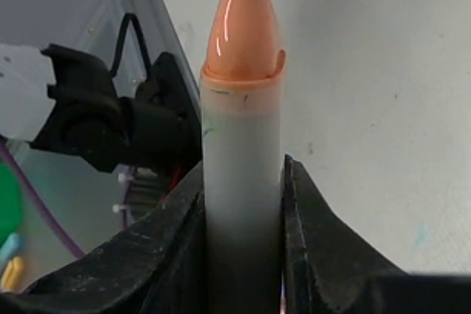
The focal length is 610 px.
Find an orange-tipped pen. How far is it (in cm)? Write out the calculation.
Position in the image: (242, 117)
Endpoints: (204, 171), (282, 172)
Span in the image = sqrt((282 - 204)^2 + (172 - 171)^2) = 78 px
Actual span ≈ 1.4 cm
Distance = focal length * actual span / span in the image = 610 * 1.4 / 78 = 10.9 cm
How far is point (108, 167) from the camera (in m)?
0.524
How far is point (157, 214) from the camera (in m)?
0.104
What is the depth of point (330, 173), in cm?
44.2
